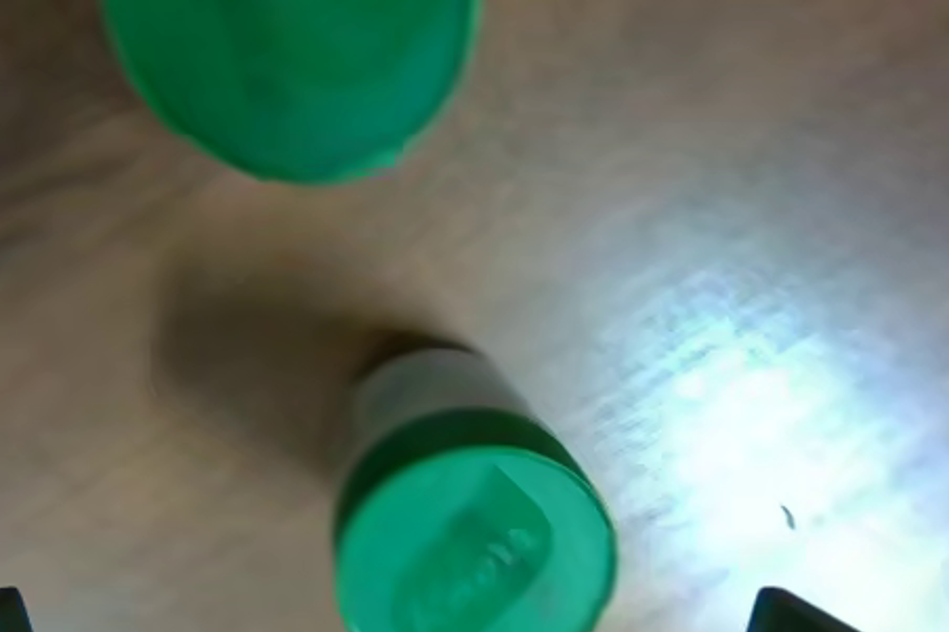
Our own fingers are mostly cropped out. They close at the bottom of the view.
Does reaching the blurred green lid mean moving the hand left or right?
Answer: Left for the blurred green lid.
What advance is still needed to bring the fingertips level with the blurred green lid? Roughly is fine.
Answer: The blurred green lid is 6 cm ahead.
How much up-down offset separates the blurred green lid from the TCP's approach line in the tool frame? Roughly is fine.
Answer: You need 7 cm up.
